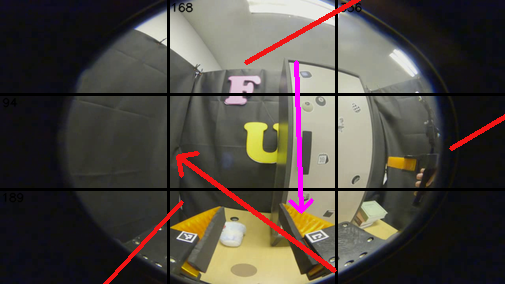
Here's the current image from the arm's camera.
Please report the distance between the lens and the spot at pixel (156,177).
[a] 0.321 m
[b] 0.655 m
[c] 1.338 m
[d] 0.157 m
[b] 0.655 m
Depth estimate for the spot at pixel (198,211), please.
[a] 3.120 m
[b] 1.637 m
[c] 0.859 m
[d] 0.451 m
[c] 0.859 m
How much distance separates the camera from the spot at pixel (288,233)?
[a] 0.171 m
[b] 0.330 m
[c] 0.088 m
[c] 0.088 m
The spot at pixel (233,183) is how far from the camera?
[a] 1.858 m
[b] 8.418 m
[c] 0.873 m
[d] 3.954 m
[c] 0.873 m
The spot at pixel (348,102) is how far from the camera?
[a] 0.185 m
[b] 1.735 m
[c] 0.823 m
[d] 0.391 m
[d] 0.391 m
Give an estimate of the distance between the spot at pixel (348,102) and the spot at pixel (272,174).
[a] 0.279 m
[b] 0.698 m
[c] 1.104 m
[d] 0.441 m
[b] 0.698 m
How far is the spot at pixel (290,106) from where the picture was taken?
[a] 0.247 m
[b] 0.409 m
[b] 0.409 m
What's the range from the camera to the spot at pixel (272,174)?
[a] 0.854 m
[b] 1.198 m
[a] 0.854 m
